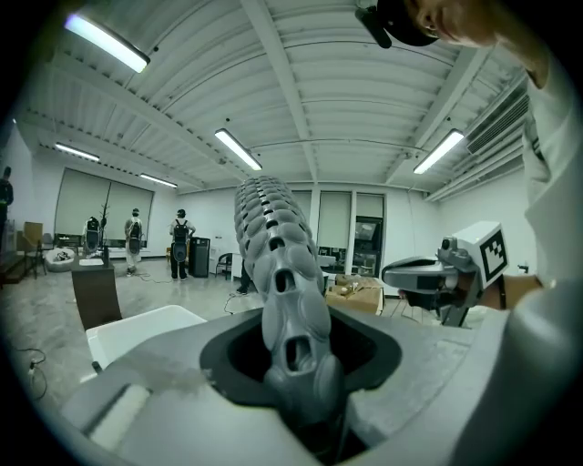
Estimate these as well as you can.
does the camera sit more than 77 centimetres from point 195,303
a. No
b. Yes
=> b
